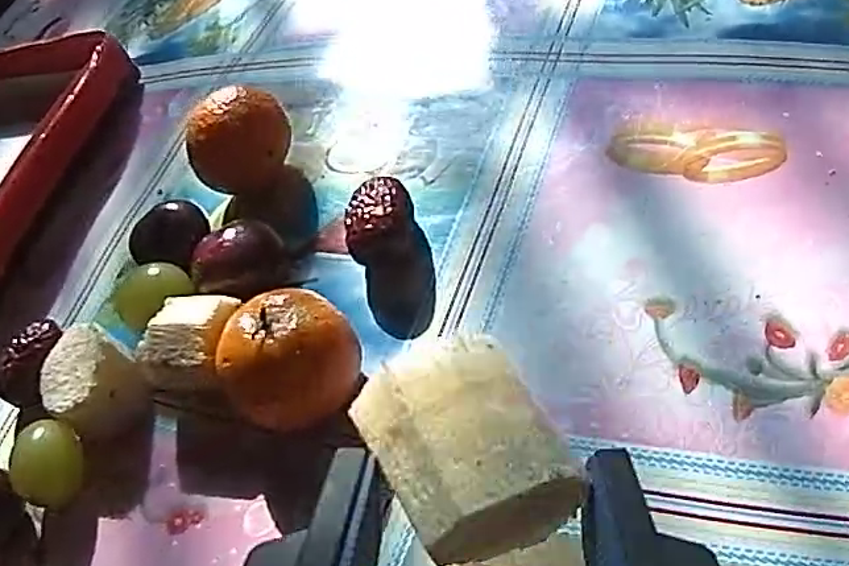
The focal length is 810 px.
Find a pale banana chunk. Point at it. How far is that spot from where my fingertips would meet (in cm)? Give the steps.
Where the fingertips would meet: at (483, 496), depth ≈ 12.9 cm
Pale banana chunk: at (473, 446), depth ≈ 11.8 cm
Ahead = object depth - fingertip depth = 11.8 - 12.9 = -1.1 cm
Right of the fingertips ≈ -0.1 cm
Down from the fingertips ≈ -1.1 cm
Distance = √(ahead² + right² + down²) = √((-1.1)² + (-0.1)² + (-1.1)²) = 1.6 cm
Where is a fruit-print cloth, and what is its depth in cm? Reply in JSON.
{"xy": [750, 261], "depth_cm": 20.0}
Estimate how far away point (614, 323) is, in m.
0.200
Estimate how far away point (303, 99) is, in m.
0.303
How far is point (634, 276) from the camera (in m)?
0.207
